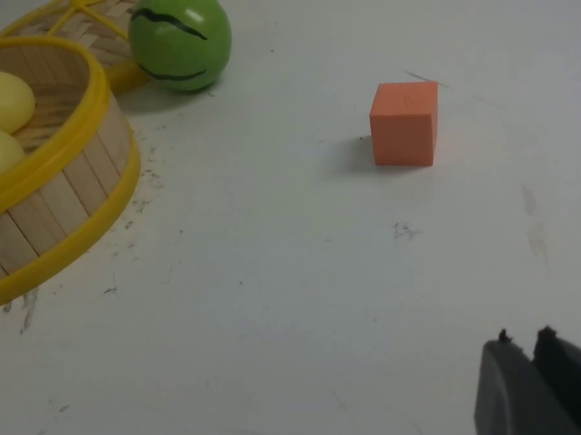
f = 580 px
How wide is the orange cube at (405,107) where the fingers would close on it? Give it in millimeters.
About 36mm.
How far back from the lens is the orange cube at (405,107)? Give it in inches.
About 12.6in.
